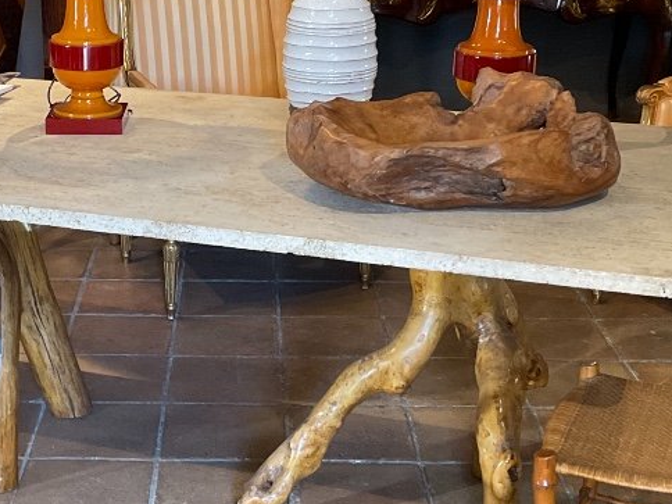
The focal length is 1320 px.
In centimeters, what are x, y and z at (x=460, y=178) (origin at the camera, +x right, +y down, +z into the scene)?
(21, -13, 233)

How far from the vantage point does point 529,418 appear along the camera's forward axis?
135 inches

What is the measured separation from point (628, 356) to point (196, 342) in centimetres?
122

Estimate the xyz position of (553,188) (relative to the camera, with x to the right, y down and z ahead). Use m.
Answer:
(0.37, -0.11, 2.34)

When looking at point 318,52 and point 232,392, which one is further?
point 232,392

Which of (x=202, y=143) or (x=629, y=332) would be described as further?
(x=629, y=332)

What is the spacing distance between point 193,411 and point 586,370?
3.90 ft

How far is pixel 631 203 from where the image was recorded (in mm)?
2472

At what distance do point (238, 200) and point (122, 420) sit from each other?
109 centimetres

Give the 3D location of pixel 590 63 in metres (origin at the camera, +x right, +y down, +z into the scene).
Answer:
(1.22, -0.91, 6.55)

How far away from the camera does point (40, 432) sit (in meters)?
3.21

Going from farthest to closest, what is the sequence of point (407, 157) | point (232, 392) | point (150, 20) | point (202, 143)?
point (150, 20) → point (232, 392) → point (202, 143) → point (407, 157)

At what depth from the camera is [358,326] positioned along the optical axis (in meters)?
3.97

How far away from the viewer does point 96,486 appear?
2963 millimetres

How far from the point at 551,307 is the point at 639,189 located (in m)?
1.64

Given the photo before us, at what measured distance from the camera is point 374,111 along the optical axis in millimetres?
2663

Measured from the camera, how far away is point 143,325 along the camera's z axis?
391cm

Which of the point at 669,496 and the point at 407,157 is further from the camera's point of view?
the point at 669,496

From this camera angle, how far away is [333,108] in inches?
102

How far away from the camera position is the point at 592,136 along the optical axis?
7.70 feet

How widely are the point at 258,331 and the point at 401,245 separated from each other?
179 centimetres

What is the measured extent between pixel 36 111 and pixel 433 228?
3.97ft

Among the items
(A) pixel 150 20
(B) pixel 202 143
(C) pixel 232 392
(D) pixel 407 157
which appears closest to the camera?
(D) pixel 407 157
